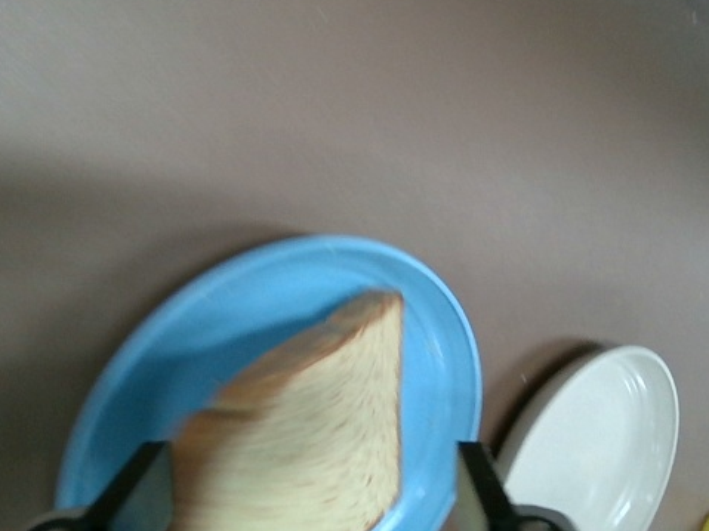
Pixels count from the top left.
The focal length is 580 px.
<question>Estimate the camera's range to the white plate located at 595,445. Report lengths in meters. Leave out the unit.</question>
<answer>0.42</answer>
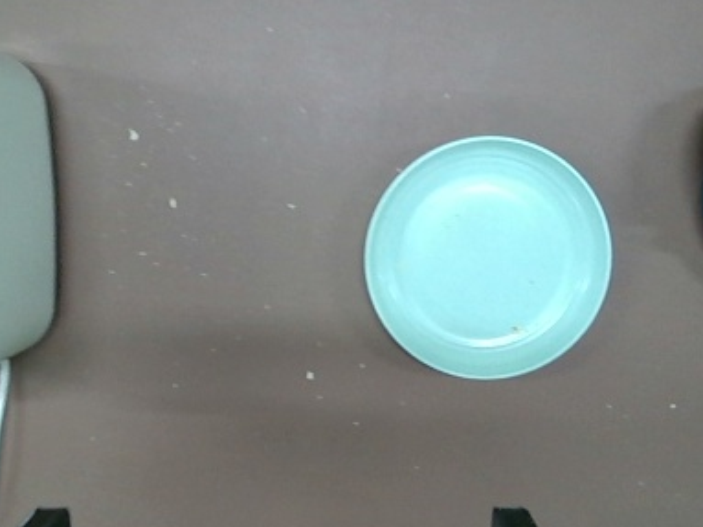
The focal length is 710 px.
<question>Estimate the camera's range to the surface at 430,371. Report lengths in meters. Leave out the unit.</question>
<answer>0.62</answer>
